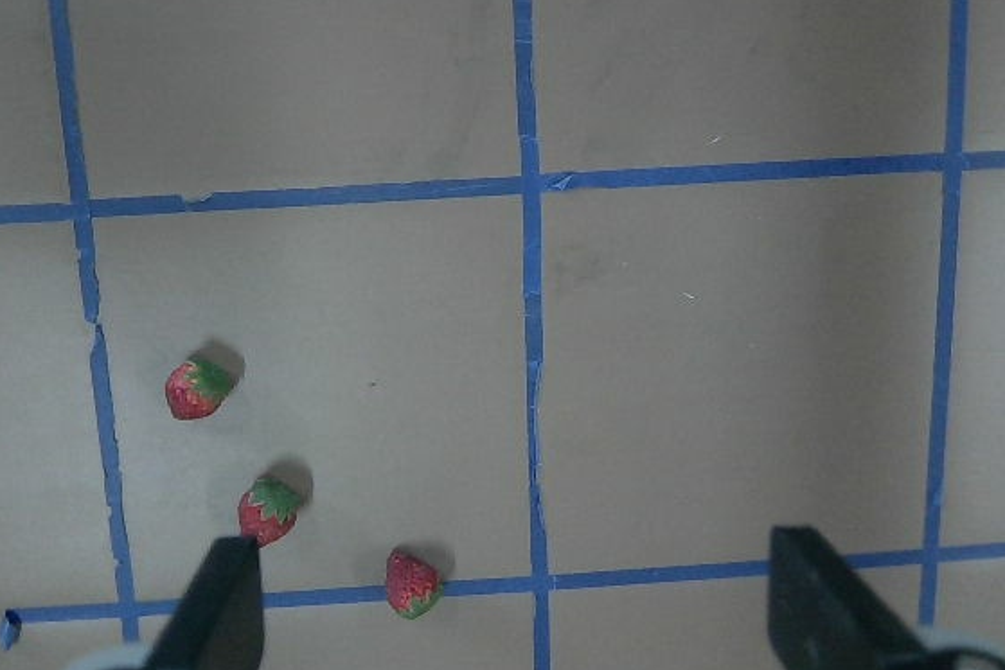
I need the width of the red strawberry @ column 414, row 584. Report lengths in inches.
1.2

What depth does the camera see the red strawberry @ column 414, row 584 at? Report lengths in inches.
18.2

